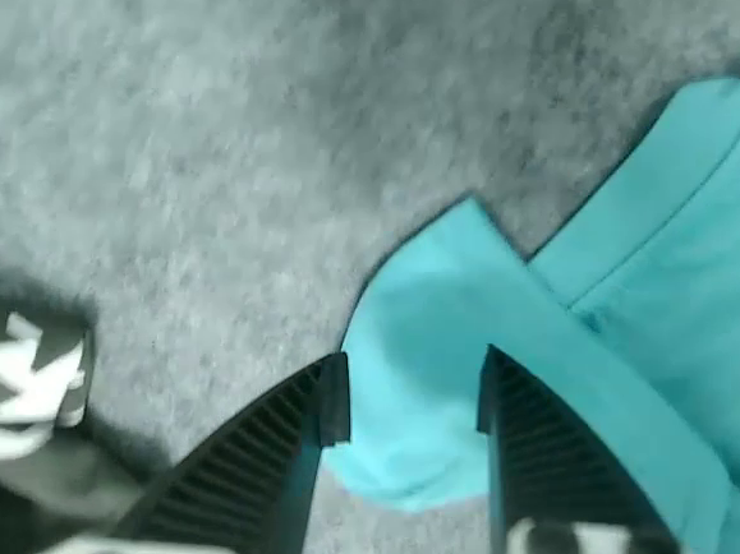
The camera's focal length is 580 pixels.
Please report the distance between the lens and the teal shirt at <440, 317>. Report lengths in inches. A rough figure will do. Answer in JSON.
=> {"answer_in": 7}
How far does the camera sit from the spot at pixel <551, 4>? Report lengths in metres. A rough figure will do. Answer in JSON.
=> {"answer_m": 0.14}
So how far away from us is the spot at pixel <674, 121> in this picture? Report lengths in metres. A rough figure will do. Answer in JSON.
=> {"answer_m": 0.15}
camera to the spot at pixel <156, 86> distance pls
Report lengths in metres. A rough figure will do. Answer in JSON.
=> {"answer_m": 0.15}
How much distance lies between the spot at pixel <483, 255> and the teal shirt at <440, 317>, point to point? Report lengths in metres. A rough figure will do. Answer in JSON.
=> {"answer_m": 0.02}
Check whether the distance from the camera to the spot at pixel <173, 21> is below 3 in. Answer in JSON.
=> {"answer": false}
